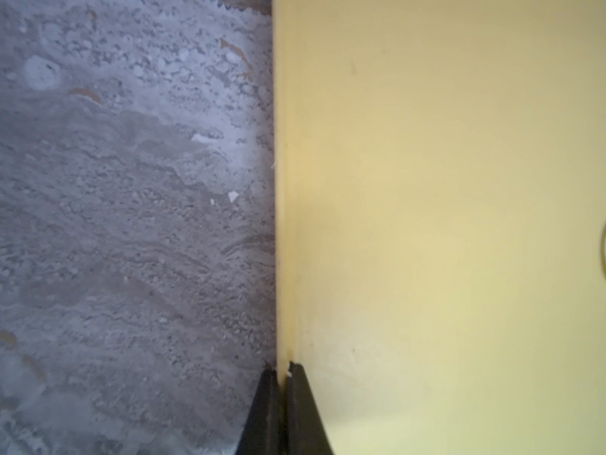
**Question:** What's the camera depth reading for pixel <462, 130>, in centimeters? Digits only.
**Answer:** 10.2

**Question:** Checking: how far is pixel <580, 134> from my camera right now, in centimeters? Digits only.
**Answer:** 11.5

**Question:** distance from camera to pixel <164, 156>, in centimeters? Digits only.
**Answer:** 8.6

